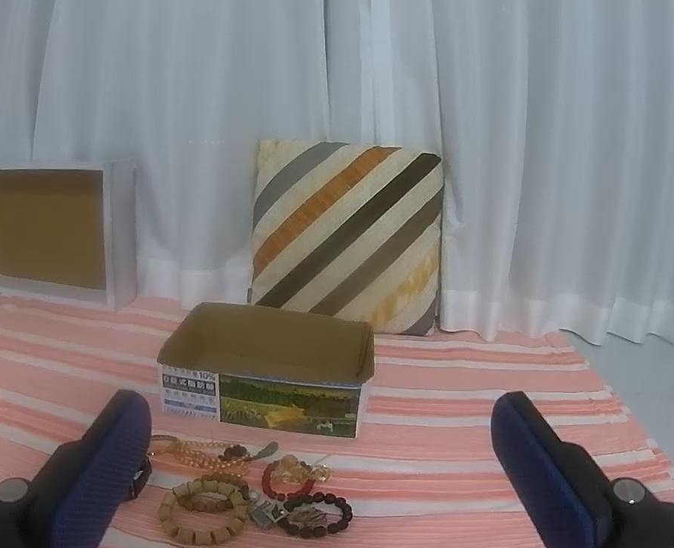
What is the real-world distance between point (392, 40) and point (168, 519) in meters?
0.920

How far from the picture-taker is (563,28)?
77.4cm

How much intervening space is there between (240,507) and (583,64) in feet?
3.328

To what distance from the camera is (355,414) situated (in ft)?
1.888

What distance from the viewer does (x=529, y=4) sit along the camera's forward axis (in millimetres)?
778

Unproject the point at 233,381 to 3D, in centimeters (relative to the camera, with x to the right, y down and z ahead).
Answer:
(-13.1, 13.7, 56.6)

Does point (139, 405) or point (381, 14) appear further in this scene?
point (381, 14)

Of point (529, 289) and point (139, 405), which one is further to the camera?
point (529, 289)

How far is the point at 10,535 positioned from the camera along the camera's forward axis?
5.4 cm

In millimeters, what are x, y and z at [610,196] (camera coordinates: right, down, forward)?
(611, -168, 884)

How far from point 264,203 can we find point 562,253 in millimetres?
655

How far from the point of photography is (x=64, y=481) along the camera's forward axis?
7.1 cm

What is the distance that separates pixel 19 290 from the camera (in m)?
0.907

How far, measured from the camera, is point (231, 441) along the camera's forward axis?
55.1cm

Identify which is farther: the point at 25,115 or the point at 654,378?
the point at 25,115

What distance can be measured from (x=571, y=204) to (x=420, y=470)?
0.680 metres

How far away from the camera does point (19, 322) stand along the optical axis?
771mm
